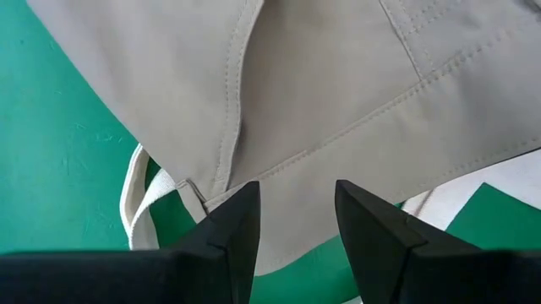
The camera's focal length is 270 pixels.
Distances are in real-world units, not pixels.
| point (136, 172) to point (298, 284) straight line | 5.3 in |
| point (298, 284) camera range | 7.6 in |
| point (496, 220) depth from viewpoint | 7.2 in |
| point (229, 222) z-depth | 2.7 in |
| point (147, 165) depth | 7.3 in |
